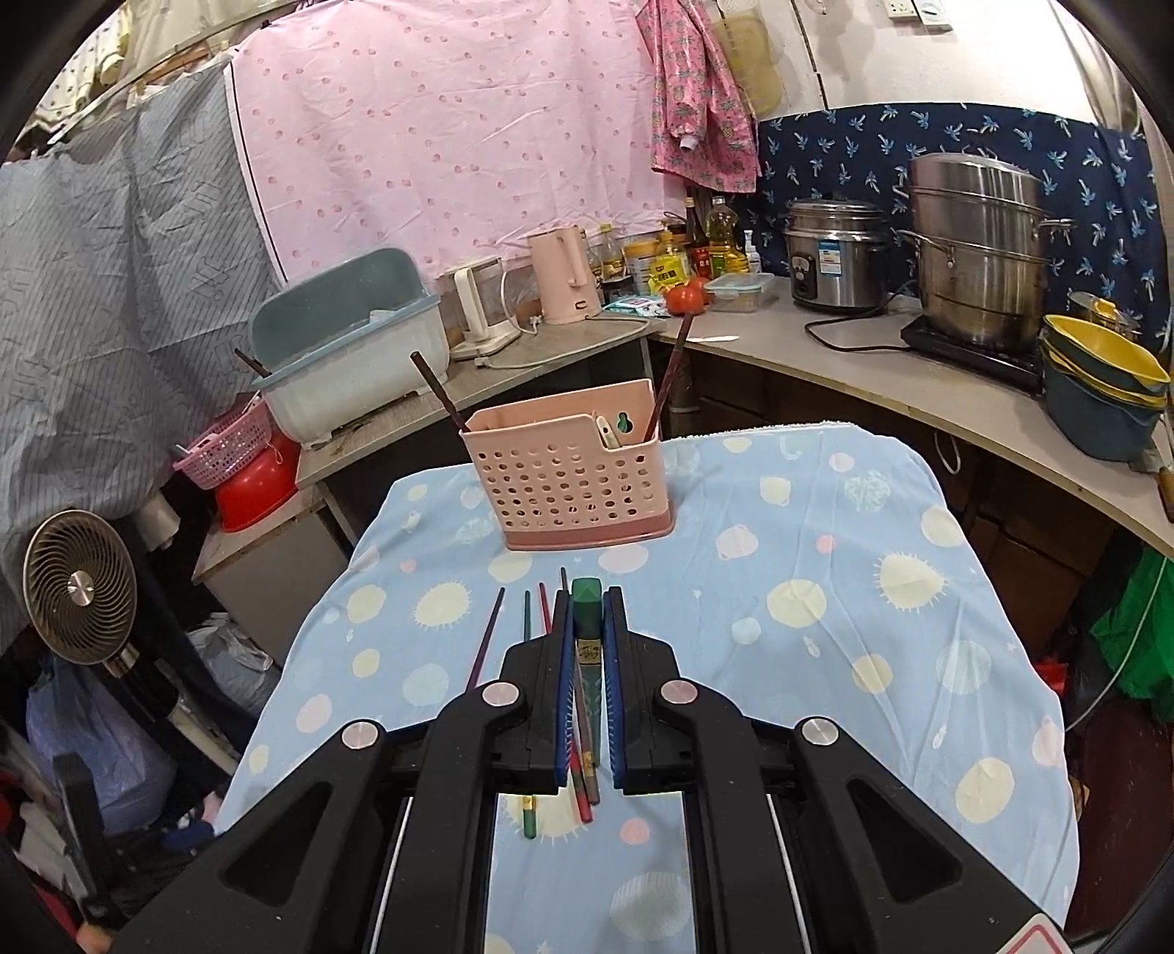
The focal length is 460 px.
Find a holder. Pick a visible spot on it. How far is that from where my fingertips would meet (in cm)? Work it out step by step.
Where the fingertips would meet: at (594, 619), depth ≈ 12.9 cm
Holder: at (573, 478), depth ≈ 43.2 cm
Ahead = object depth - fingertip depth = 43.2 - 12.9 = 30.3 cm
Right of the fingertips ≈ -1.7 cm
Down from the fingertips ≈ -5.1 cm
Total distance = √(ahead² + right² + down²) = √(30.3² + (-1.7)² + (-5.1)²) = 30.8 cm
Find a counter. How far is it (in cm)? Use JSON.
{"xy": [822, 374], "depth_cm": 63.4}
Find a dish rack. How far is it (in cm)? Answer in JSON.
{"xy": [344, 344], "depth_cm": 71.6}
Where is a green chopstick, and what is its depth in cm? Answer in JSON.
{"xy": [587, 624], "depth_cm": 11.6}
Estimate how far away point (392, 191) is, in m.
0.82
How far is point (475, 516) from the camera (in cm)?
56.3
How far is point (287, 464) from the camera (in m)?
0.82
